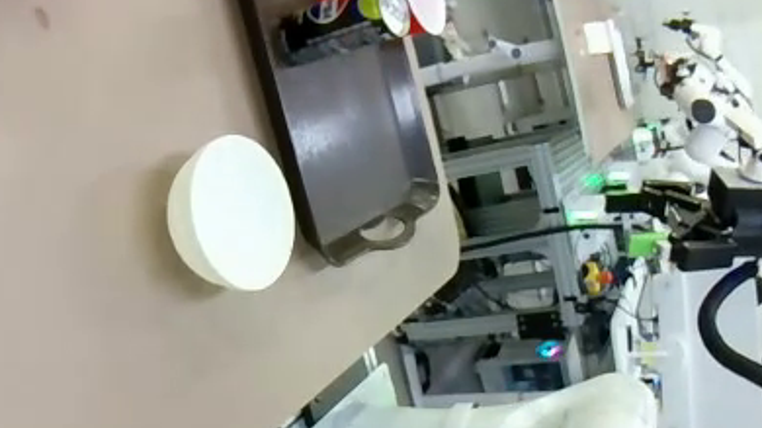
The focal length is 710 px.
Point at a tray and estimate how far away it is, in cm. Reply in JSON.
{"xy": [346, 114], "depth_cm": 76.1}
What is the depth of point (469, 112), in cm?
308.1
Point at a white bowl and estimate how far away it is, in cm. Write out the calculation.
Position in the image: (229, 206)
Edges: (200, 152), (267, 286)
Span in the image = √((267 − 200)² + (286 − 152)²) = 150 px
True span ≈ 12.0 cm
Depth = focal length × true span / span in the image = 710 × 12.0 / 150 = 56.8 cm
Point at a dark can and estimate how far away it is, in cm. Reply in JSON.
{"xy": [342, 24], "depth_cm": 61.4}
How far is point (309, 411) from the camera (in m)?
0.886
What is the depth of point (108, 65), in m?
0.508
